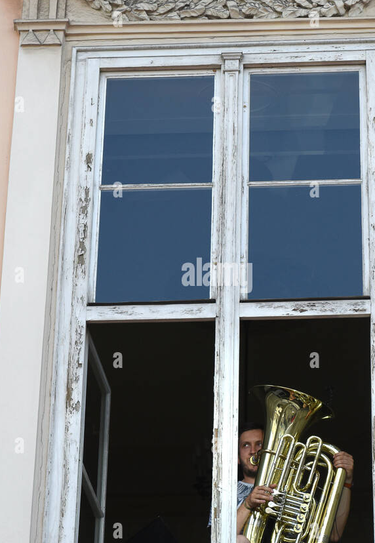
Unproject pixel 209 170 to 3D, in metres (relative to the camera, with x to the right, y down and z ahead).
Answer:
(0.09, -0.44, 7.85)

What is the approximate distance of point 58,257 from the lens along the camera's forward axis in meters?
7.55

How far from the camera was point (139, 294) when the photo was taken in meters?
7.63

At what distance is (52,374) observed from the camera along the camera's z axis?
24.1 feet

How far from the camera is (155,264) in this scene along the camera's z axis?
7650mm

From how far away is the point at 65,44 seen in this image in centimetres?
805

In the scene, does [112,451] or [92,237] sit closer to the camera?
[92,237]

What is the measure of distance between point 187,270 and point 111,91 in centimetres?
94

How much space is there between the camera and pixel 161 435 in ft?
43.3

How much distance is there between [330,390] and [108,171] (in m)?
1.95

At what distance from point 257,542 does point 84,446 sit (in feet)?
2.89

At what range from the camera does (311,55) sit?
7.93 m

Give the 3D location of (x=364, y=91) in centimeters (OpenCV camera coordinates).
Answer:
(77, -78, 789)

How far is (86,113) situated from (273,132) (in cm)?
82

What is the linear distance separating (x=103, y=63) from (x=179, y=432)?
18.2 ft

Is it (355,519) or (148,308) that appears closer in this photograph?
(148,308)

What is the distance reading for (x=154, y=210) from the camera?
7818 millimetres

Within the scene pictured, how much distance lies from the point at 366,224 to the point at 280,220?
0.38 m

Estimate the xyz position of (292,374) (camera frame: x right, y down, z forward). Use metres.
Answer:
(0.67, 0.65, 11.46)

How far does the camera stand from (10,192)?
7.66 meters
